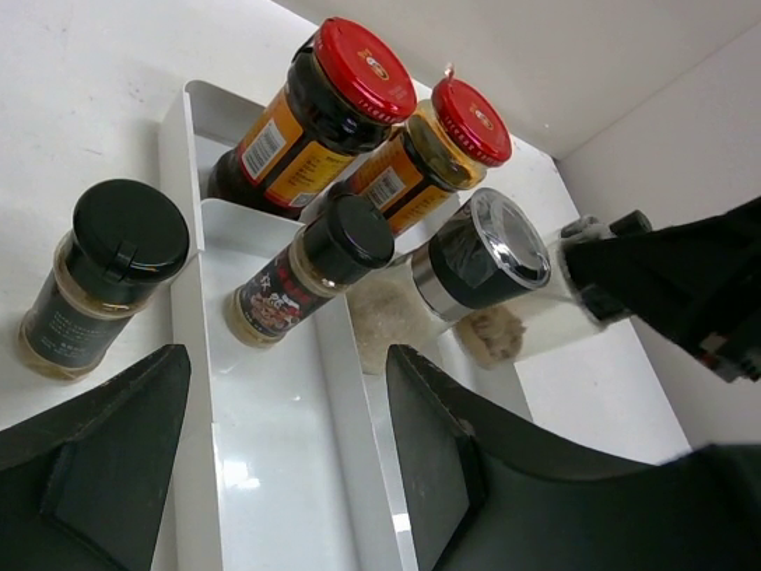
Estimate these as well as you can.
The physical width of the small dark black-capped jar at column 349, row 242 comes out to 3.4 cm.
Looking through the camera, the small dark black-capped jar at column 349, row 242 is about 24.8 cm away.
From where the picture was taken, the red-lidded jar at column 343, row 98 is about 27.2 cm away.
